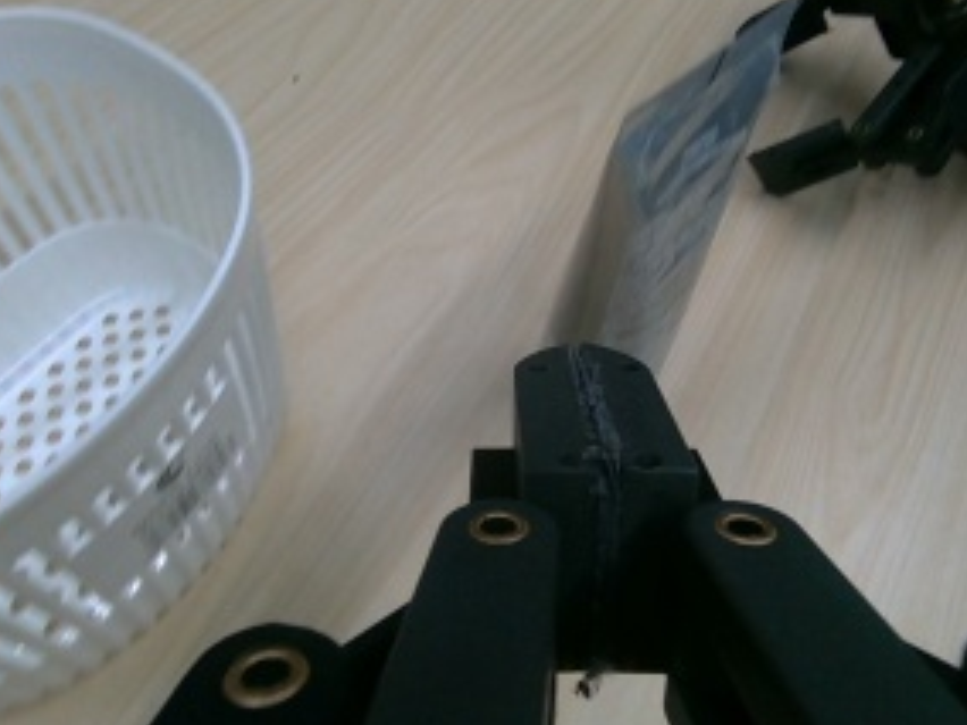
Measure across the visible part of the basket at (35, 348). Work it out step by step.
Physical size ≈ 17.0 cm
Opposite edges: (34, 8), (34, 696)
Size in pixels = 696 − 8 = 688 px
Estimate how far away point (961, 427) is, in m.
0.275
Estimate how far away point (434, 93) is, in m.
0.342
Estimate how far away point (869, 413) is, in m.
0.273
